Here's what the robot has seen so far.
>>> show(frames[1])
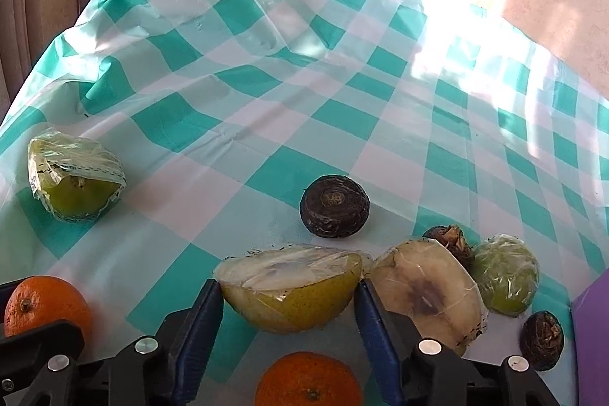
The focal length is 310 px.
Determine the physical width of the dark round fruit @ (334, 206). about 4.0 cm
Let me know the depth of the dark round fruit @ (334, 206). about 16.9 cm
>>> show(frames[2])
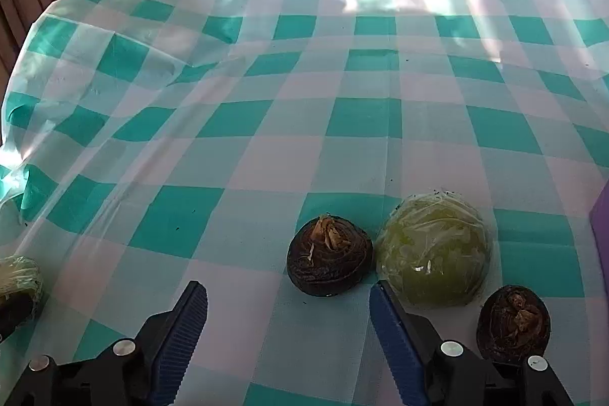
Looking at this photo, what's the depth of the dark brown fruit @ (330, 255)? about 13.2 cm
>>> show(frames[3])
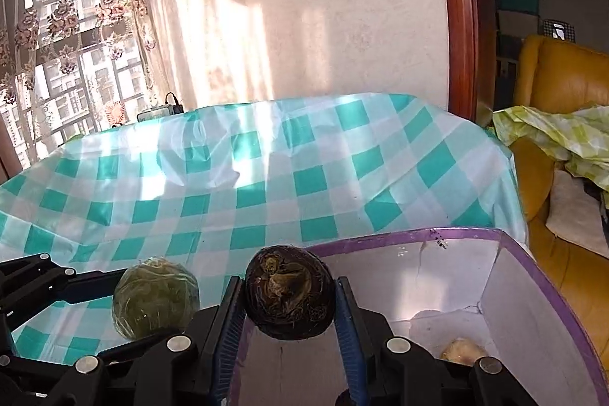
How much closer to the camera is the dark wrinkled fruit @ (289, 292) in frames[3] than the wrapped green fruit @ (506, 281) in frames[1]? 4.2 cm
